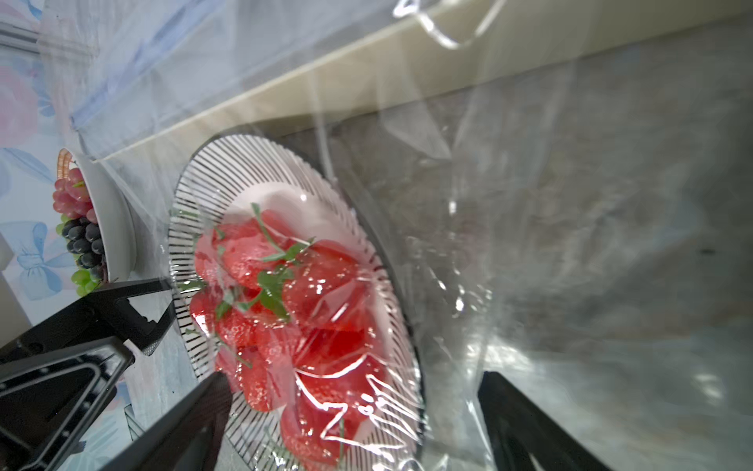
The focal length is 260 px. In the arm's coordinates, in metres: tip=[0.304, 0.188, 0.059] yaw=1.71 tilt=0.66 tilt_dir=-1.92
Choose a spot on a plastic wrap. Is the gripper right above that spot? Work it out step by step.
Plastic wrap: pixel (547, 193)
Going straight down, the gripper lands at: (387, 358)
Gap right in the image ≈ 0.048 m
Gap up in the image ≈ 0.064 m
Image right, in the arm's axes = (cos(yaw), sin(yaw)) = (cos(1.71), sin(1.71)) = (-0.139, 0.990)
Image up, in the arm's axes = (-sin(yaw), cos(yaw)) = (-0.990, -0.139)
Move = gap right · image right + gap up · image up = 0.048 · (-0.139, 0.990) + 0.064 · (-0.990, -0.139) = (-0.070, 0.039) m
Goal = tip + move = (0.304, 0.188) + (-0.070, 0.039) = (0.234, 0.227) m
Length of the move = √((-0.070)² + 0.039²) = 0.080 m
Lined up (within 0.02 m)? 0.080 ≥ 0.02, so no
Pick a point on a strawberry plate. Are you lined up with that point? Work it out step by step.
Strawberry plate: pixel (291, 319)
Going straight down, the gripper lands at: (387, 358)
Gap right in the image ≈ -0.046 m
Gap up in the image ≈ 0.009 m
Image right, in the arm's axes = (cos(yaw), sin(yaw)) = (cos(1.71), sin(1.71)) = (-0.139, 0.990)
Image up, in the arm's axes = (-sin(yaw), cos(yaw)) = (-0.990, -0.139)
Move = gap right · image right + gap up · image up = -0.046 · (-0.139, 0.990) + 0.009 · (-0.990, -0.139) = (-0.003, -0.047) m
Goal = tip + move = (0.304, 0.188) + (-0.003, -0.047) = (0.301, 0.141) m
Length of the move = √((-0.003)² + (-0.047)²) = 0.047 m
Lined up (within 0.02 m)? 0.047 ≥ 0.02, so no
